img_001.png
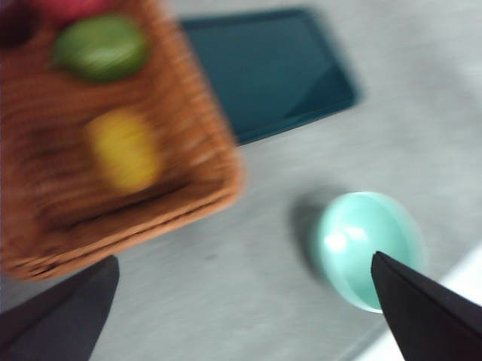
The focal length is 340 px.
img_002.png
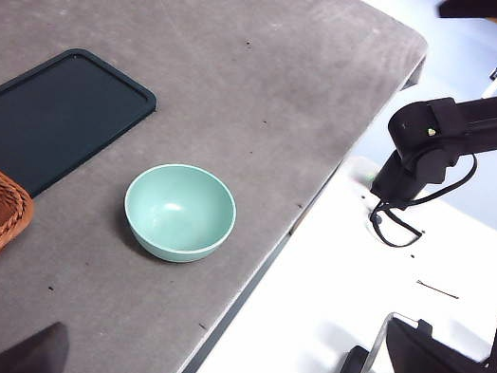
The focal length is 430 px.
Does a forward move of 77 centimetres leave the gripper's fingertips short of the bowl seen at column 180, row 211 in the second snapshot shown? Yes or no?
no
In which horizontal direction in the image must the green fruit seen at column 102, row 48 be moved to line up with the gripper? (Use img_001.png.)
right
